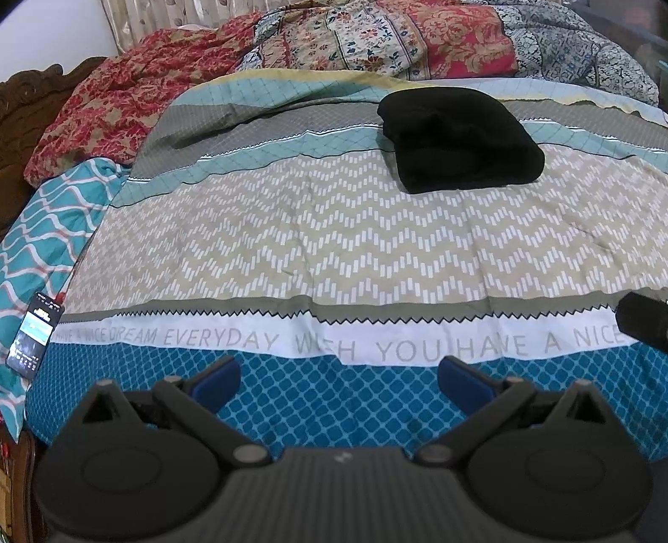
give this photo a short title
gripper facing a patterned bed
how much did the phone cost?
can't tell from the photo
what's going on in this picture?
a black gripper is in front of a bed with a patterned bedspread, a folded black cloth on top, a phone at the left edge and a bunched-up floral quilt at the back.
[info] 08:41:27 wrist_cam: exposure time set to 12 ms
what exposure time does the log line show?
the exposure time was set to 12 ms.
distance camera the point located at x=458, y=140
The estimated depth of the point located at x=458, y=140 from the camera is 32.2 centimeters.
